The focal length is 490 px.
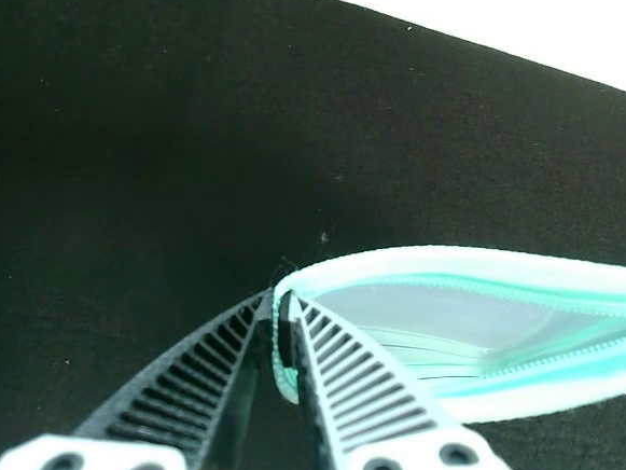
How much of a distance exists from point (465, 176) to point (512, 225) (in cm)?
4.1

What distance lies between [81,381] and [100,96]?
162 millimetres

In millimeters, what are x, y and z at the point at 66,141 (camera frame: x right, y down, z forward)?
(-143, -54, 286)

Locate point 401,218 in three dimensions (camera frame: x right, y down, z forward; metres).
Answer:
(0.053, -0.010, 0.290)

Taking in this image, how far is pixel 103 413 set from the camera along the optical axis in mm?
91

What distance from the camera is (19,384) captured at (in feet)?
0.873

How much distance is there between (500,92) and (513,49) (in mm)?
32

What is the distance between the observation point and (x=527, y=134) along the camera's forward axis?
302 mm

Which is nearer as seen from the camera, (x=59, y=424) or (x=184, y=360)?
(x=184, y=360)

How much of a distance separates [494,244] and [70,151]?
25.5 cm

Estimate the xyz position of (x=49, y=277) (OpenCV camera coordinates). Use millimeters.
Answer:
(-147, 24, 275)

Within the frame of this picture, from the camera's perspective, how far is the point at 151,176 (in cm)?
28.5

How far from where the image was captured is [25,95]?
28.9cm

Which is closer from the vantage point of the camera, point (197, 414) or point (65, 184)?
point (197, 414)

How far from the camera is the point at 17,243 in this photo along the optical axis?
0.277 meters

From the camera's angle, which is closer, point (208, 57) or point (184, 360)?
point (184, 360)

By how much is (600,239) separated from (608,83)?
0.103 m

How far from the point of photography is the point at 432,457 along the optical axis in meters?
0.077

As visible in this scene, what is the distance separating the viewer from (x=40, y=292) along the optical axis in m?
0.274

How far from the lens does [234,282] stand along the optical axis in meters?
0.280

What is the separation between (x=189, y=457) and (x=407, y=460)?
1.43 inches
